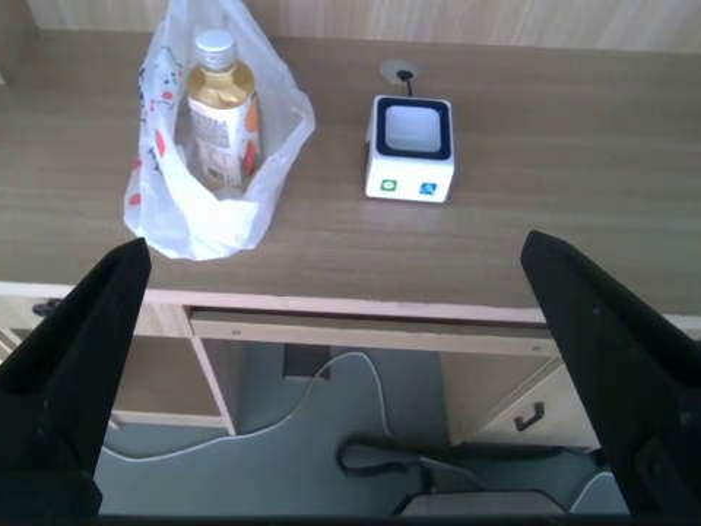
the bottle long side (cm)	17.0
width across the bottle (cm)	7.0
